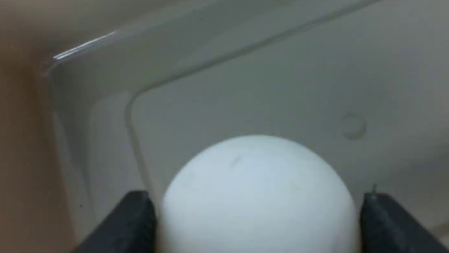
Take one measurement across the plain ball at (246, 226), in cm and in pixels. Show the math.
True size ≈ 3.8 cm
Edge pixels: (158, 226), (358, 226)
Size in pixels = 358 - 158 = 200 px
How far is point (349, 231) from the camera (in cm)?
10.7
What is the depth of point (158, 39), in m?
0.261
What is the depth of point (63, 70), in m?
0.260
